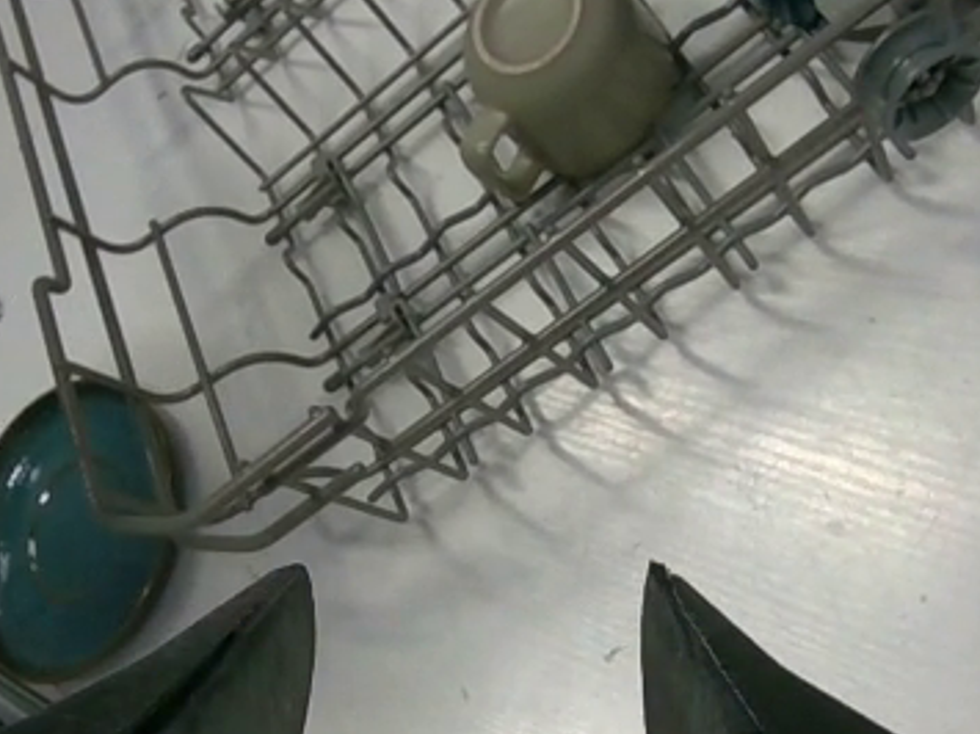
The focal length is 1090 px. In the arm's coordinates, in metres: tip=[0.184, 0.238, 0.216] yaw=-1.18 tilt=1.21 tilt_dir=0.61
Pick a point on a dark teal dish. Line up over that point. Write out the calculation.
Dark teal dish: pixel (62, 589)
Going straight down, the gripper lands at: (852, 696)
Offset right in the image: about -0.348 m
Offset up in the image: about 0.057 m
Image right, in the arm's axes = (cos(yaw), sin(yaw)) = (cos(-1.18), sin(-1.18)) = (0.381, -0.925)
Image up, in the arm's axes = (-sin(yaw), cos(yaw)) = (0.925, 0.381)
Move = offset right * image right + offset up * image up = -0.348 * (0.381, -0.925) + 0.057 * (0.925, 0.381) = (-0.080, 0.344) m
Goal = tip + move = (0.184, 0.238) + (-0.080, 0.344) = (0.104, 0.582) m
Length of the move = sqrt((-0.080)^2 + 0.344^2) = 0.353 m
Lined up before moving (within 0.02 m)? 0.353 >= 0.02, so no
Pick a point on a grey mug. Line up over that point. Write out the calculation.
Grey mug: pixel (572, 64)
Going straight down, the gripper lands at: (852, 696)
Offset right in the image: about -0.057 m
Offset up in the image: about 0.197 m
Image right, in the arm's axes = (cos(yaw), sin(yaw)) = (cos(-1.18), sin(-1.18)) = (0.381, -0.925)
Image up, in the arm's axes = (-sin(yaw), cos(yaw)) = (0.925, 0.381)
Move = offset right * image right + offset up * image up = -0.057 * (0.381, -0.925) + 0.197 * (0.925, 0.381) = (0.161, 0.128) m
Goal = tip + move = (0.184, 0.238) + (0.161, 0.128) = (0.345, 0.366) m
Length of the move = sqrt(0.161^2 + 0.128^2) = 0.206 m
Lined up before moving (within 0.02 m)? 0.206 >= 0.02, so no
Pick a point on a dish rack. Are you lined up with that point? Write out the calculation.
Dish rack: pixel (288, 263)
Going straight down, the gripper lands at: (852, 696)
Offset right in the image: about -0.221 m
Offset up in the image: about 0.188 m
Image right, in the arm's axes = (cos(yaw), sin(yaw)) = (cos(-1.18), sin(-1.18)) = (0.381, -0.925)
Image up, in the arm's axes = (-sin(yaw), cos(yaw)) = (0.925, 0.381)
Move = offset right * image right + offset up * image up = -0.221 * (0.381, -0.925) + 0.188 * (0.925, 0.381) = (0.090, 0.276) m
Goal = tip + move = (0.184, 0.238) + (0.090, 0.276) = (0.274, 0.514) m
Length of the move = sqrt(0.090^2 + 0.276^2) = 0.290 m
Lined up (within 0.02 m)? 0.290 >= 0.02, so no
